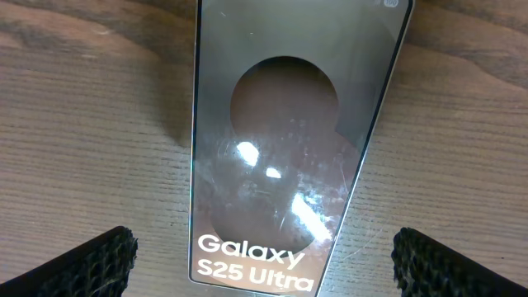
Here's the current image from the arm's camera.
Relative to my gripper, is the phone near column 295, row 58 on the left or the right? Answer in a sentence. The phone near column 295, row 58 lies to the gripper's right.
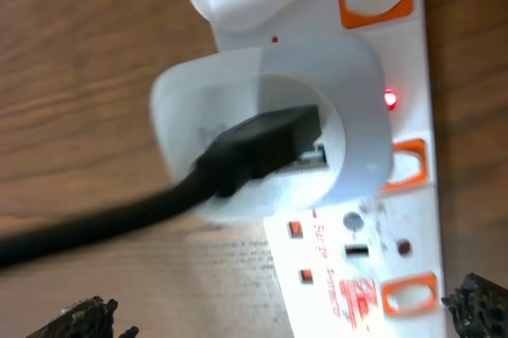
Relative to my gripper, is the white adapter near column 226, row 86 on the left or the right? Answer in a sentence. The white adapter near column 226, row 86 lies to the gripper's left.
